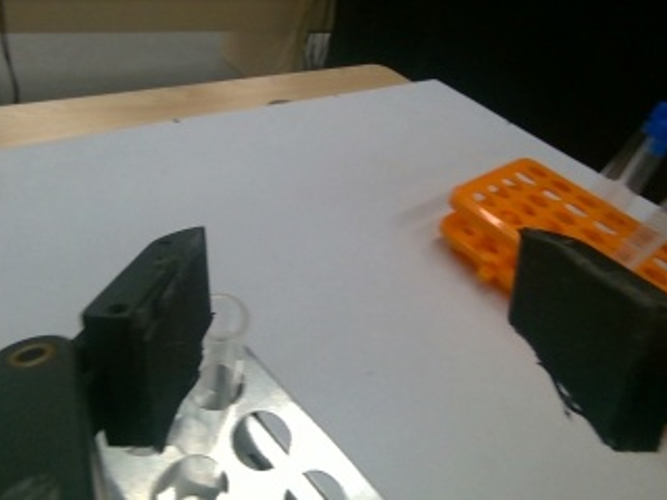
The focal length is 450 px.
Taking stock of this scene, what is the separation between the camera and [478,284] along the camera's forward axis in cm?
33.3

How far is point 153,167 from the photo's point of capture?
34.4cm

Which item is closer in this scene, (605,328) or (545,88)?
(605,328)

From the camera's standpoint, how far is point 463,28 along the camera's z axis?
4.122 ft

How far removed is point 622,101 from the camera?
1.001m

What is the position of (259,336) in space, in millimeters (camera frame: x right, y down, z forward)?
(-42, 48, 252)

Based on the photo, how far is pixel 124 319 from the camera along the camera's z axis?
2.53 inches

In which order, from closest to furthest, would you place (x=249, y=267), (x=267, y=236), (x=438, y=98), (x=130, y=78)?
(x=249, y=267), (x=267, y=236), (x=438, y=98), (x=130, y=78)

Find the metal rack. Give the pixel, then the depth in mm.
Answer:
[290, 459], 133 mm

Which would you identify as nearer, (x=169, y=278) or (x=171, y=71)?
(x=169, y=278)

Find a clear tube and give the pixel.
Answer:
[221, 348]

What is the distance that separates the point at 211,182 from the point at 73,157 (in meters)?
0.103

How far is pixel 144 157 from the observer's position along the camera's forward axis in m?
0.350

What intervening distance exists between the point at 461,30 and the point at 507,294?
1.153 metres

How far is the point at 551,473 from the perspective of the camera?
23.4 cm

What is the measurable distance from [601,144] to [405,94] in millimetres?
706

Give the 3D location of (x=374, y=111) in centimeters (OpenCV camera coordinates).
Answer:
(4.6, -15.7, 51.5)

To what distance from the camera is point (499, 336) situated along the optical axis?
0.299 meters

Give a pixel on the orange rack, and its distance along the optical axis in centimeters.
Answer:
(540,205), 34.9 centimeters
